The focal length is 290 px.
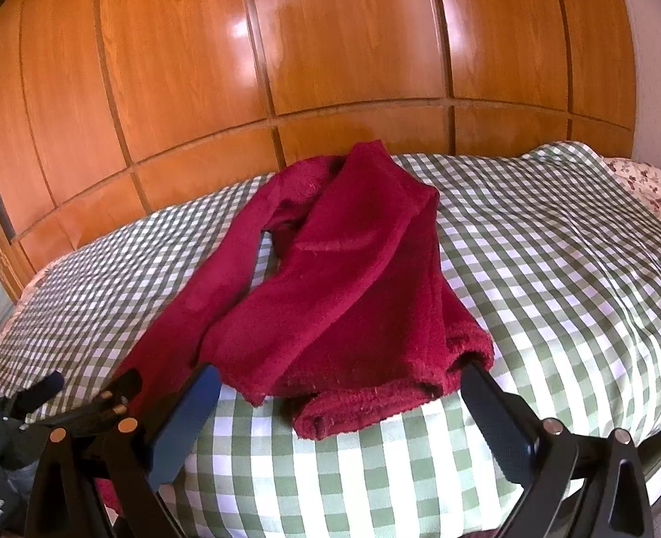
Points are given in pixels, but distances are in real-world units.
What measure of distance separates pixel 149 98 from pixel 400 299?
67.7cm

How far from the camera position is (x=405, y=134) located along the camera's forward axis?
1.844 feet

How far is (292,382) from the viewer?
0.16 meters

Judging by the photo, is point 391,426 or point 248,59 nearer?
point 391,426

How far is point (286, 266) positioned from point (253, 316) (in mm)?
58

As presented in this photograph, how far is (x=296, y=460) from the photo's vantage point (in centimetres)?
14.9

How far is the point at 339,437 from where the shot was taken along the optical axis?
157 mm

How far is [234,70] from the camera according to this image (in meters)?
0.46

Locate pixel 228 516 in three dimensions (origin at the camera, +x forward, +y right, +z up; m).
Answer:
(0.123, -0.066, -0.155)

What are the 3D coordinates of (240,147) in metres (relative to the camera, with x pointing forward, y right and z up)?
(0.566, -0.195, 0.266)

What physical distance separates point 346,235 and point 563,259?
9.53 inches

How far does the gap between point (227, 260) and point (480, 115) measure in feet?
2.00

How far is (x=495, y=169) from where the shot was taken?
1.506 ft

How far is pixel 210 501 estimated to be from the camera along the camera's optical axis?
129 millimetres

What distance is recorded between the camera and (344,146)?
578mm

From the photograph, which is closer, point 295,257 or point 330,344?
point 330,344

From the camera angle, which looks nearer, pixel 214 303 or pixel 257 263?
pixel 214 303

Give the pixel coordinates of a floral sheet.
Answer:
(647, 189)
